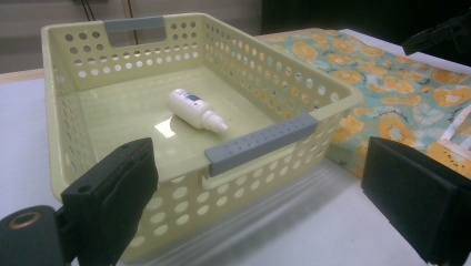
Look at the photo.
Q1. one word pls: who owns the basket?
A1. Unknown

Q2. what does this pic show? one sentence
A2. A gripper's view of a pale yellow perforated basket holding a small white bottle, next to a colourful patterned cloth on a table.

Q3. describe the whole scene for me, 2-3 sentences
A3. A pale yellow plastic basket with perforated sides and grey handles sits on a light-coloured table, with a small white bottle lying inside it. Behind and to the right is a teal cloth with a yellow and orange fruit-like print. Two dark gripper fingers show at the left and right edges of the frame.

Q4. The small white bottle at [196, 109] less wide than 0.8 inches? True or false?
A4. False

